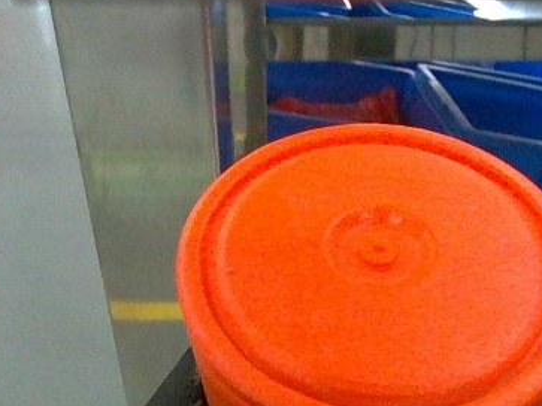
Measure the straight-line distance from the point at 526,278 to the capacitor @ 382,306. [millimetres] 17mm
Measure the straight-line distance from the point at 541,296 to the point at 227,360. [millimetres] 34mm
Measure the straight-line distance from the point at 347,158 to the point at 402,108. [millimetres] 1078mm
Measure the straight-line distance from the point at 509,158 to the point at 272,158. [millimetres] 863mm
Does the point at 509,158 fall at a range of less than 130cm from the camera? yes
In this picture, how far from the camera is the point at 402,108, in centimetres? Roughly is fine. 111cm
